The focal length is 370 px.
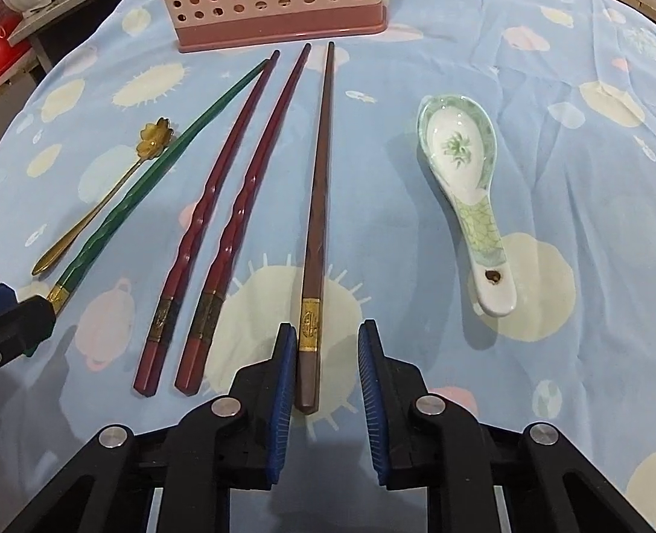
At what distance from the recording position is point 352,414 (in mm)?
116

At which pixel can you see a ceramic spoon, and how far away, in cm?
(471, 194), 14.6 cm

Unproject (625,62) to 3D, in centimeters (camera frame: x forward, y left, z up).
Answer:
(19.9, -24.7, 16.3)

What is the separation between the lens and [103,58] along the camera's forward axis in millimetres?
297

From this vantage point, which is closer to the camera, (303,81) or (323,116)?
(323,116)

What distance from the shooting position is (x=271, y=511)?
10.0 cm

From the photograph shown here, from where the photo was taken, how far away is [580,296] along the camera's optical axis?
4.89 inches

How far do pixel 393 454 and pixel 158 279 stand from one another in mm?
125

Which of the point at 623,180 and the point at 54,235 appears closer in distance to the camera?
the point at 623,180

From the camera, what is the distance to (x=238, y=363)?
0.419 ft

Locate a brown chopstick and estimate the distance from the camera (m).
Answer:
(318, 212), 0.158 m

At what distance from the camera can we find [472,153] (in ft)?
0.523

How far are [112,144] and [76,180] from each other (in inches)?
1.37

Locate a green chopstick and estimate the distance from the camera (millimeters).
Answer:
(145, 181), 182 millimeters

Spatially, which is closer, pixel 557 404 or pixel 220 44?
pixel 557 404

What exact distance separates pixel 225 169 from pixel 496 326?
14.4 centimetres

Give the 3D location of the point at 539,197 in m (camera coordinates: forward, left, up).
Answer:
(0.151, -0.097, 0.030)

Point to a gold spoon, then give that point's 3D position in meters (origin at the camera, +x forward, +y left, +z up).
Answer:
[108,199], at (0.184, 0.124, 0.036)

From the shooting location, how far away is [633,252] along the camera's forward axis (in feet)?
0.420

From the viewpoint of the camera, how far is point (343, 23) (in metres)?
0.244
